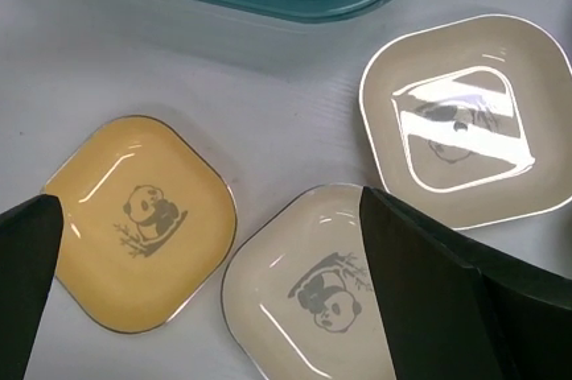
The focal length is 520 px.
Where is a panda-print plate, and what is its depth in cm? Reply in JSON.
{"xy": [151, 221], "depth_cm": 42.0}
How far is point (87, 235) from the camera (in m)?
0.423
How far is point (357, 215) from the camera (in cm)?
39.4
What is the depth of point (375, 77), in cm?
40.7
